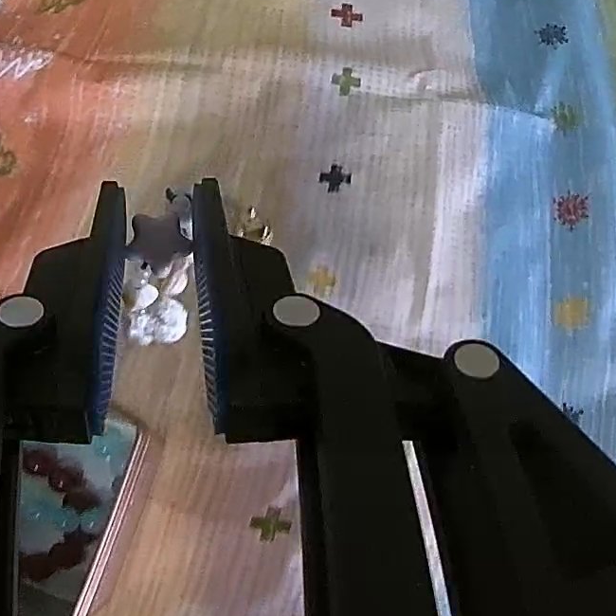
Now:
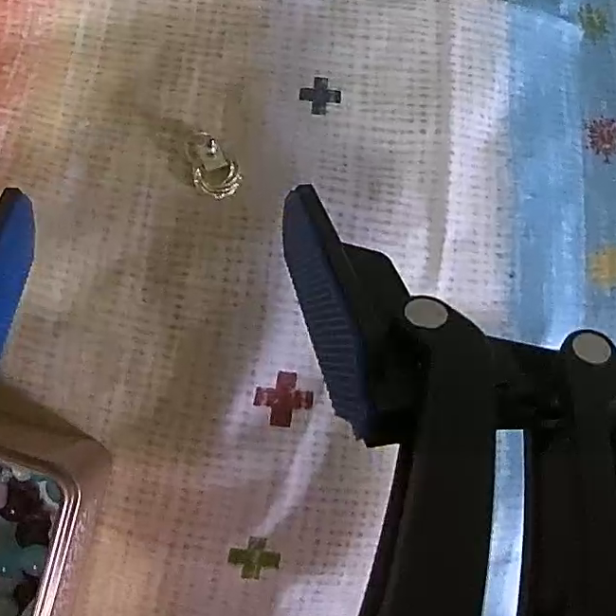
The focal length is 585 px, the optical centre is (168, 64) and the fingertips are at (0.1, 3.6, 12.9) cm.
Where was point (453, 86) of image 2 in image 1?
[439, 171]
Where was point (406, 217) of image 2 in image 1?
[397, 270]
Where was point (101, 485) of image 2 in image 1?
[153, 466]
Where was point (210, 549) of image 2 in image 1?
[237, 518]
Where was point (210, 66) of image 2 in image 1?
[253, 156]
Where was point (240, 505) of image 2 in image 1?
[261, 482]
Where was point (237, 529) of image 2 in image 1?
[258, 501]
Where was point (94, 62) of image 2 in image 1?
[164, 149]
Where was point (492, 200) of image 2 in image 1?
[468, 258]
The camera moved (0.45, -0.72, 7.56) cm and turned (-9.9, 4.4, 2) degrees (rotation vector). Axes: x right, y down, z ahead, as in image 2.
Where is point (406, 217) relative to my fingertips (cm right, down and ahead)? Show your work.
Match in image 1: (397, 270)
Lens distortion: too large to triangulate
Depth by eye ≈ 19.9 cm
Right of the camera ≈ 8.8 cm
Down from the camera ≈ 5.7 cm
From the fingertips = (right, down, depth) − fingertips = (8.8, 5.7, 19.9) − (0.1, 3.6, 12.9) = (8.7, 2.1, 7.0) cm
Would the fingertips close on that exact spot? no
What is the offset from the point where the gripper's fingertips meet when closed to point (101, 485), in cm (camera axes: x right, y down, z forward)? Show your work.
Match in image 1: (153, 466)
Lens distortion: large, but it mostly cancels out here
Without the rotation = (153, 466) rotated by (9.9, -4.4, -2) degrees = (122, 334)
Shift in y = 334 − 485 = -151 px
Pixels from centre = 334 − 64 = 270 px
Depth = (focal length × move down − pixels from centre × move ahead) / shift = (585 × (-0.72) − 270 × 7.56) / (-151) = (-421.2 − 2041.2) / (-151) = -2462.4 / (-151) = 16.3 cm
Right of the camera ≈ -2.3 cm
Down from the camera ≈ 14.6 cm
From the fingertips = (right, down, depth) − fingertips = (-2.3, 14.6, 16.3) − (0.1, 3.6, 12.9) = (-2.4, 11.0, 3.4) cm
Would the fingertips close on that exact spot? no
